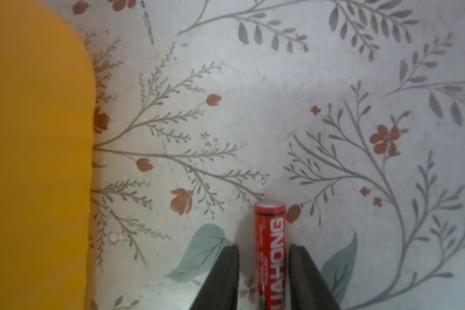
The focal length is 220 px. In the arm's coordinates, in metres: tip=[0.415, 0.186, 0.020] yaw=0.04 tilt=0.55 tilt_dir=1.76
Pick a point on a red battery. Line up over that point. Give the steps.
Red battery: at (269, 225)
Going straight down, the gripper lands at: (264, 260)
Offset right in the picture: about 0.003 m
Offset up in the picture: about 0.017 m
Picture right, in the arm's axes = (cos(yaw), sin(yaw)) = (cos(0.04), sin(0.04)) = (0.999, 0.040)
Picture up, in the arm's axes = (-sin(yaw), cos(yaw)) = (-0.040, 0.999)
Move = offset right * picture right + offset up * picture up = 0.003 * (0.999, 0.040) + 0.017 * (-0.040, 0.999) = (0.002, 0.017) m
New position = tip + move = (0.415, 0.186) + (0.002, 0.017) = (0.417, 0.203) m
Length of the move = sqrt(0.002^2 + 0.017^2) = 0.017 m
Lined up before the move (within 0.02 m)? 0.017 < 0.02, so yes
